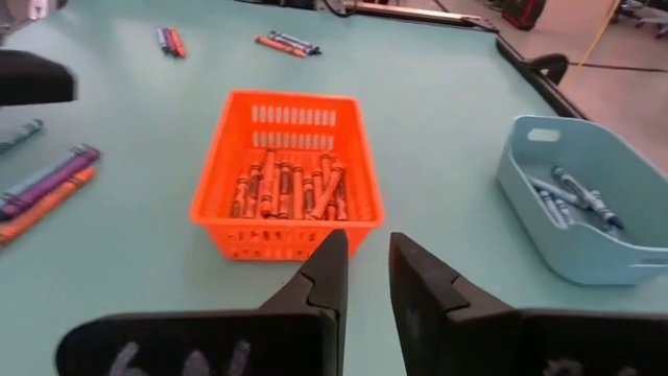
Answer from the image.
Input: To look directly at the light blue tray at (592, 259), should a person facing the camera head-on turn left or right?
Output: Left
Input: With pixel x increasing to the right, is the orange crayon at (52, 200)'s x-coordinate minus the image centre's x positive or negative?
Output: Negative
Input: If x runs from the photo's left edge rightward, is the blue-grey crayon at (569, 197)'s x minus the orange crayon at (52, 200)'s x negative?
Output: No
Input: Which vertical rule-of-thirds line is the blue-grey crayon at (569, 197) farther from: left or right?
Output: Left
